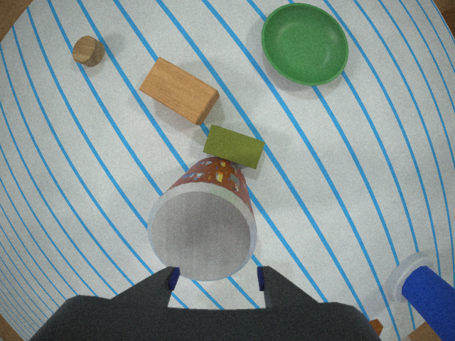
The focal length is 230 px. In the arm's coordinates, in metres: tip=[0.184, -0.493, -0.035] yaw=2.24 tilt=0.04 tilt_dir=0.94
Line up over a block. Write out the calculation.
Block: pixel (233, 146)
Where the gripper would land: (219, 259)
Gap right in the picture ≈ 0.010 m
Gap up in the picture ≈ 0.057 m
Picture right, in the arm's axes = (cos(yaw), sin(yaw)) = (cos(2.24), sin(2.24)) = (-0.620, 0.784)
Picture up, in the arm's axes = (-sin(yaw), cos(yaw)) = (-0.784, -0.620)
Move = gap right × picture right + gap up × picture up = 0.010 × (-0.620, 0.784) + 0.057 × (-0.784, -0.620) = (-0.051, -0.028) m
Target = tip + move = (0.184, -0.493) + (-0.051, -0.028) = (0.133, -0.521) m
Length of the move = √((-0.051)² + (-0.028)²) = 0.058 m
Lined up already (within 0.02 m)? 0.058 ≥ 0.02, so no
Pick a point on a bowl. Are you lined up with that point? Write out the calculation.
Bowl: pixel (304, 44)
Where the gripper would land: (219, 259)
Gap right in the picture ≈ 0.090 m
Gap up in the picture ≈ 0.166 m
Picture right, in the arm's axes = (cos(yaw), sin(yaw)) = (cos(2.24), sin(2.24)) = (-0.620, 0.784)
Picture up, in the arm's axes = (-sin(yaw), cos(yaw)) = (-0.784, -0.620)
Move = gap right × picture right + gap up × picture up = 0.090 × (-0.620, 0.784) + 0.166 × (-0.784, -0.620) = (-0.186, -0.032) m
Target = tip + move = (0.184, -0.493) + (-0.186, -0.032) = (-0.002, -0.525) m
Length of the move = √((-0.186)² + (-0.032)²) = 0.189 m
Lined up (within 0.02 m)? 0.189 ≥ 0.02, so no
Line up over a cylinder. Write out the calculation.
Cylinder: pixel (88, 51)
Where the gripper would land: (219, 259)
Gap right in the picture ≈ -0.145 m
Gap up in the picture ≈ 0.172 m
Picture right, in the arm's axes = (cos(yaw), sin(yaw)) = (cos(2.24), sin(2.24)) = (-0.620, 0.784)
Picture up, in the arm's axes = (-sin(yaw), cos(yaw)) = (-0.784, -0.620)
Move = gap right × picture right + gap up × picture up = -0.145 × (-0.620, 0.784) + 0.172 × (-0.784, -0.620) = (-0.045, -0.220) m
Target = tip + move = (0.184, -0.493) + (-0.045, -0.220) = (0.139, -0.713) m
Length of the move = √((-0.045)² + (-0.220)²) = 0.225 m
Lined up already (within 0.02 m)? 0.225 ≥ 0.02, so no
